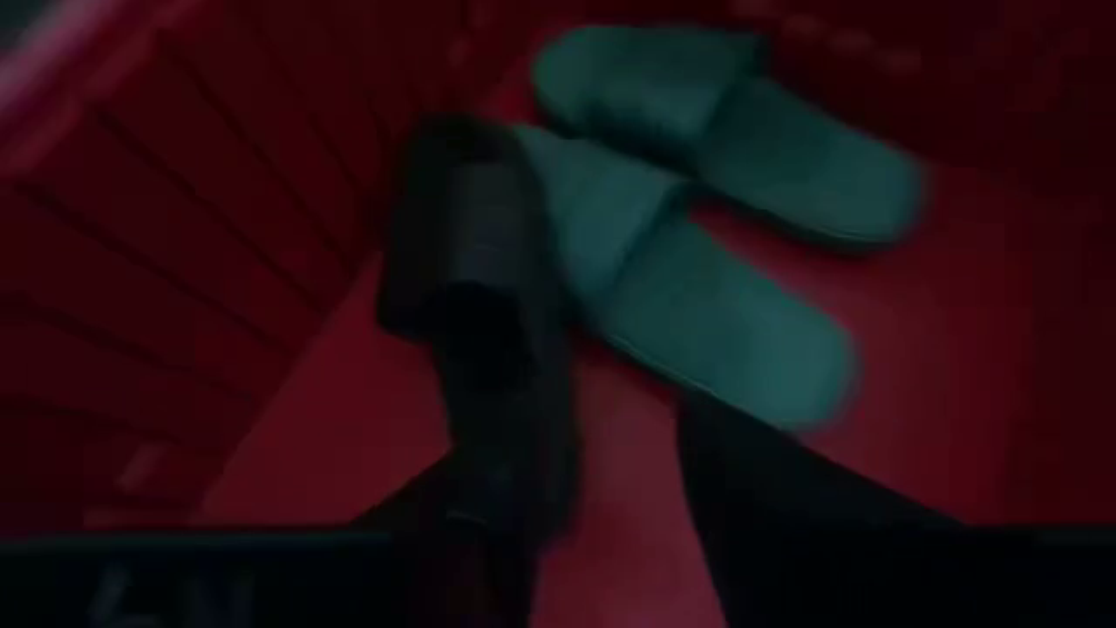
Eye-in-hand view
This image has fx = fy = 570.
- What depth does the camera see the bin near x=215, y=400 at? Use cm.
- The depth is 30.2 centimeters.
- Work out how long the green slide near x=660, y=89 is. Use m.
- 0.246 meters, roughly.
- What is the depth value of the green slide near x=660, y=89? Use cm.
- About 33.6 centimeters from the camera.
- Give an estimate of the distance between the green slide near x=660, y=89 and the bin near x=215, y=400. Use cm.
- approx 30.7 centimeters
